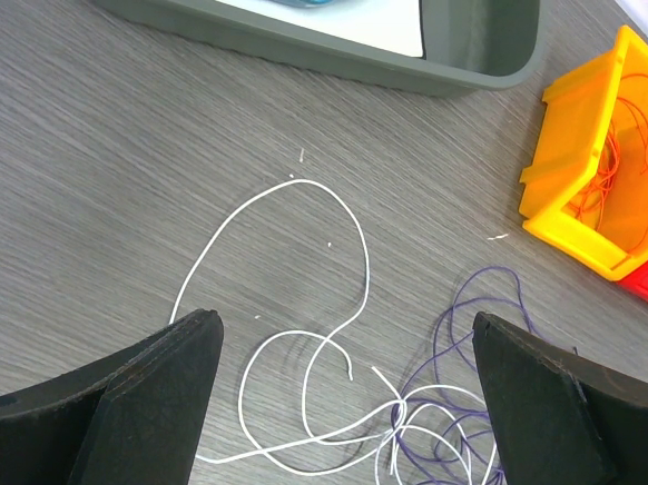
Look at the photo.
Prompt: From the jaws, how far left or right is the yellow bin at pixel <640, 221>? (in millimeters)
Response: right: 265 mm

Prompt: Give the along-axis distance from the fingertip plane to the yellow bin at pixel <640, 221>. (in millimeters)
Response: ~202 mm

